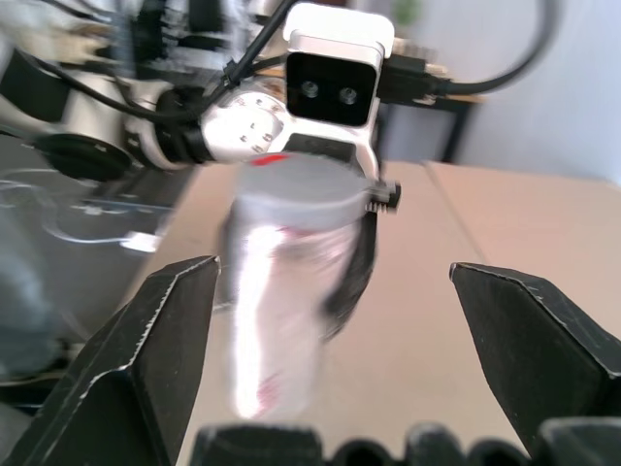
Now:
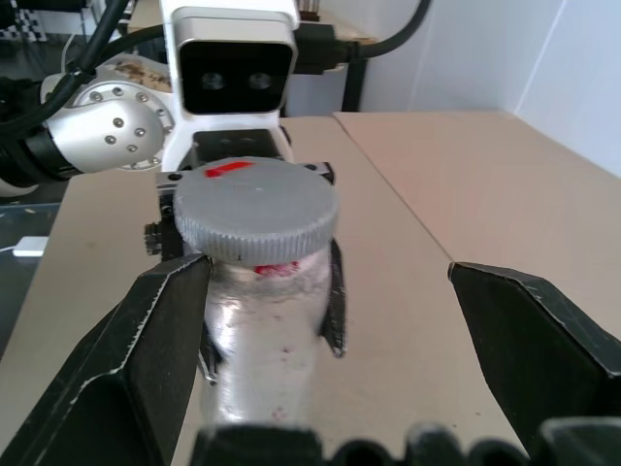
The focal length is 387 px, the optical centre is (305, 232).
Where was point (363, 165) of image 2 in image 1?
[449, 214]
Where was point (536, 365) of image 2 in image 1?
on the gripper
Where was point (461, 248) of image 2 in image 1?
hidden
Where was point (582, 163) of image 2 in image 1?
out of view
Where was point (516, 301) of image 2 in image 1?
on the gripper
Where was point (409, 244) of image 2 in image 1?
hidden
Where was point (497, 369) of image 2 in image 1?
on the gripper
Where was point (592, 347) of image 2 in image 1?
on the gripper
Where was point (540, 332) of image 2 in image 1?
on the gripper
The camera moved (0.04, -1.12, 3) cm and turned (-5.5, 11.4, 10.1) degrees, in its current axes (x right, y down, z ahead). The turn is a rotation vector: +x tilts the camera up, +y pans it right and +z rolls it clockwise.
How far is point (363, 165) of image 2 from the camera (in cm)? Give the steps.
Same point in image 1: (449, 214)
Lens distortion: small
Corrected for the turn = (449, 214) rotated by (5.5, -11.4, -10.1) degrees = (360, 161)
Disparity in y = 161 − 165 = -4 px, too small to triangulate
Estimated depth ≈ 56.1 cm
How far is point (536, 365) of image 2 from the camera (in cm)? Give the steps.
Same point in image 1: it moves with the camera, so can't triangulate
Estimated depth ≈ 7.0 cm
